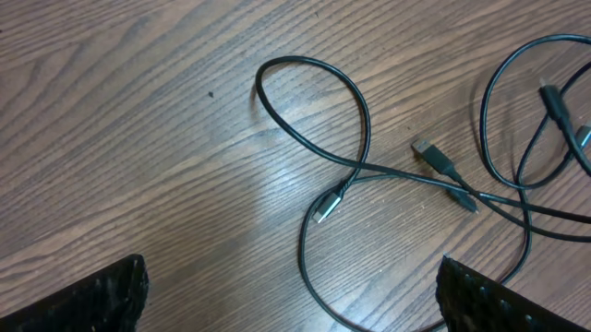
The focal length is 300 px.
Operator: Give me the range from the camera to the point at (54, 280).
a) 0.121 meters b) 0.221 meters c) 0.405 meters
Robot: b
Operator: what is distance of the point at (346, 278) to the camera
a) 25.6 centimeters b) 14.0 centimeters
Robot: a
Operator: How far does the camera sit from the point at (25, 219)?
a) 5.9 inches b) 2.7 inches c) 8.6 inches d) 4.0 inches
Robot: c
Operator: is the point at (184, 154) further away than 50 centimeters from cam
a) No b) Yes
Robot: a
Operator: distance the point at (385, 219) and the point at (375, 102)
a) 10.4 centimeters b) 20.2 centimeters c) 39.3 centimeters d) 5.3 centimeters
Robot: a
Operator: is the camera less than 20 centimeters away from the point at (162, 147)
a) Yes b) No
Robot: b
